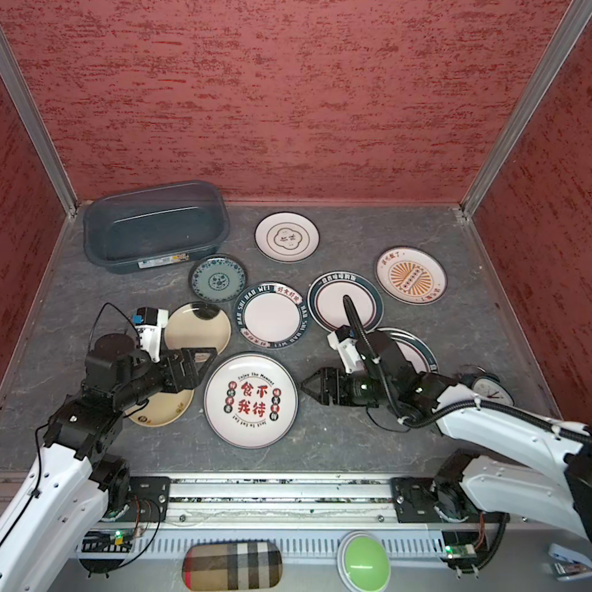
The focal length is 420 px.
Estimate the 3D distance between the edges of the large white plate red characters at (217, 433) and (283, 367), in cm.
19.0
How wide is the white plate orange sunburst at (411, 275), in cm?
19.3
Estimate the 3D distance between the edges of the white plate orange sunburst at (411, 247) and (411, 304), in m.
0.169
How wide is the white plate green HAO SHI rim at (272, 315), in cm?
18.4
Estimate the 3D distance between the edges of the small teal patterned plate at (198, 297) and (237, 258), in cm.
14.6
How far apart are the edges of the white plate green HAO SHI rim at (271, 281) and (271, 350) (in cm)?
17.8
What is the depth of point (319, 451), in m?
0.812
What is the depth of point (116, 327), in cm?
98.6
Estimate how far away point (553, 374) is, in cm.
94.0
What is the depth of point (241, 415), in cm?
84.7
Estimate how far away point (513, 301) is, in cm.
108.9
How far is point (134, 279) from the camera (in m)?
1.073
